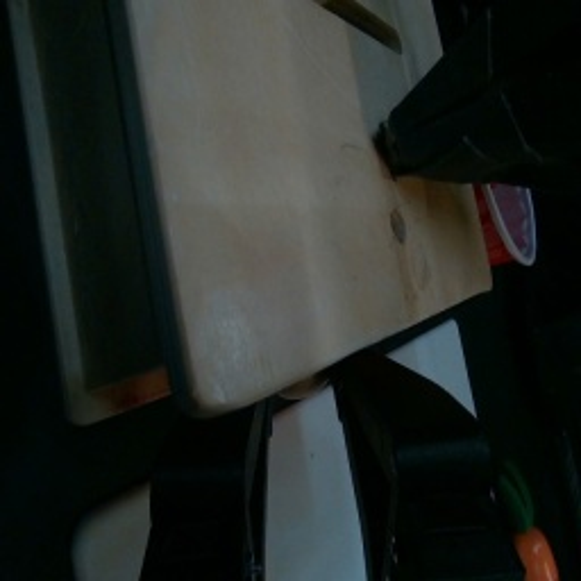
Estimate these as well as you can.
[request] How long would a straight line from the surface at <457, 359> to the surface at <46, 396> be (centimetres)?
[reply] About 30.6 cm apart.
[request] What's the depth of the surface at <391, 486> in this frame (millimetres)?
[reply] That's 75 mm.
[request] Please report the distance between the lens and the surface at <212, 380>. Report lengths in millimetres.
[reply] That's 65 mm.
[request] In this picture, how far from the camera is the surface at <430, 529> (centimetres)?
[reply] Its depth is about 6.9 cm.
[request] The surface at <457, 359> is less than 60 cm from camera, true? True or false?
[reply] true
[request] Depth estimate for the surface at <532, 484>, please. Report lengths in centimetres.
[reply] It's roughly 39.4 cm from the lens.
